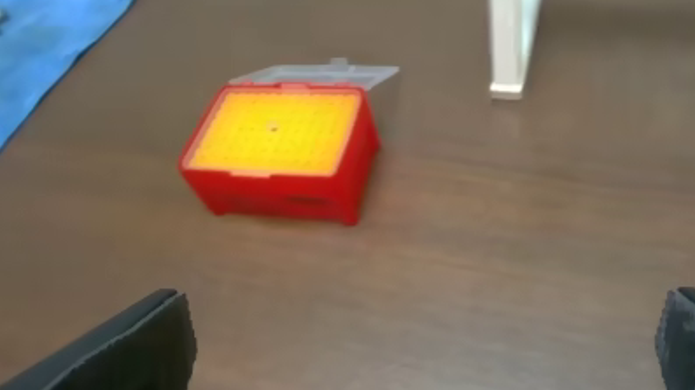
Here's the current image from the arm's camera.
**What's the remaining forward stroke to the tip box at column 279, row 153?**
~27.0 centimetres.

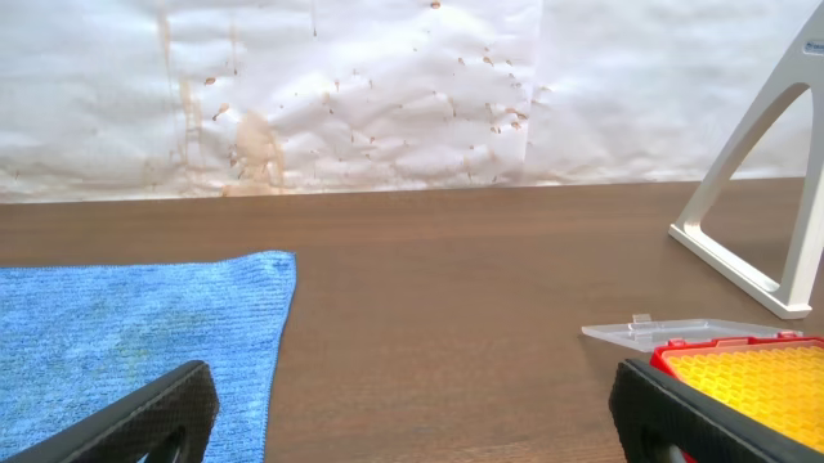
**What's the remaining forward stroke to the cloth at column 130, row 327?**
~19.6 centimetres.

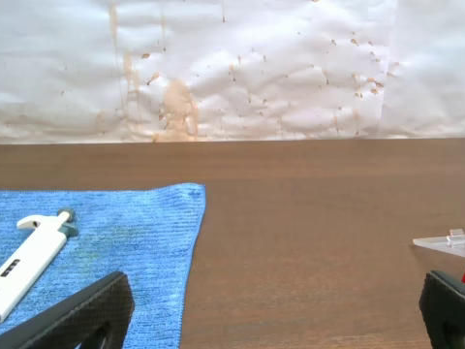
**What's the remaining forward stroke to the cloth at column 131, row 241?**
~20.6 centimetres.

